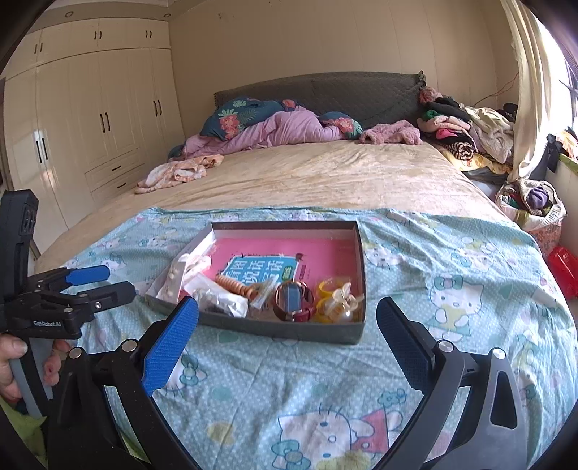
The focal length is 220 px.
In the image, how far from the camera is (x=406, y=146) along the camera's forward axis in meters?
1.105

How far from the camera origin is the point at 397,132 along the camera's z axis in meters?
1.192

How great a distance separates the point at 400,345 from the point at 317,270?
255 millimetres

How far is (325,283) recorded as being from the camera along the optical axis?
294 millimetres

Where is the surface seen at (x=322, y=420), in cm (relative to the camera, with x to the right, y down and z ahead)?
(3.3, 17.4, 15.5)

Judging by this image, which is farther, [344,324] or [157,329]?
[344,324]

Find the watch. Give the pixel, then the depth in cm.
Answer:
[293, 302], 24.7 cm

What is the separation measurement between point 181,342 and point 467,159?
1.685m

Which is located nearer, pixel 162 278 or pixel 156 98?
pixel 162 278

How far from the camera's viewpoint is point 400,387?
16.2cm

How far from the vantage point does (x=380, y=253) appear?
348 millimetres

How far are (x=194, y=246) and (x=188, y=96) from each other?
2844 mm

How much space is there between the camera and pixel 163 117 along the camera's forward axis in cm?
216.9

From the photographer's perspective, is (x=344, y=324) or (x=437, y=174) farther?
(x=437, y=174)

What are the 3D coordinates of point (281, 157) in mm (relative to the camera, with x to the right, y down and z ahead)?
(-29, -419, 1118)

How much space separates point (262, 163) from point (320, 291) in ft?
2.955

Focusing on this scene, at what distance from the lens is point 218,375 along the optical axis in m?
0.208

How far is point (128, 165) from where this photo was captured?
186.8 centimetres
